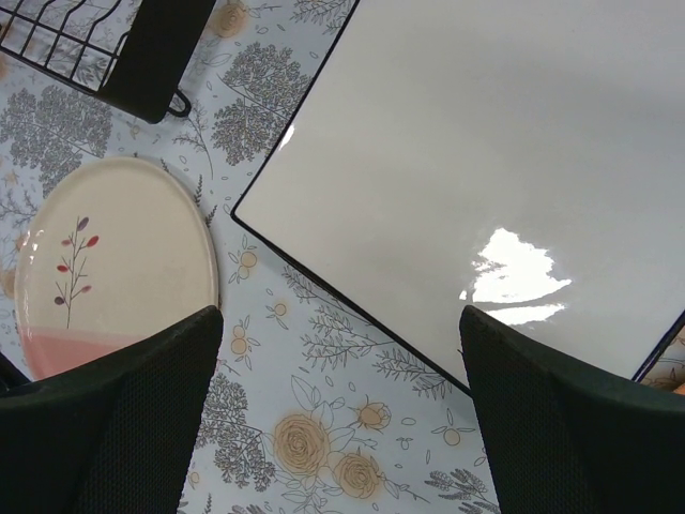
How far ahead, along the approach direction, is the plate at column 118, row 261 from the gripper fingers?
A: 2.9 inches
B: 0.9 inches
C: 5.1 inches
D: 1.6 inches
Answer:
C
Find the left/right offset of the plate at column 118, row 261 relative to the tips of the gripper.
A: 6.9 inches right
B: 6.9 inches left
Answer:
B
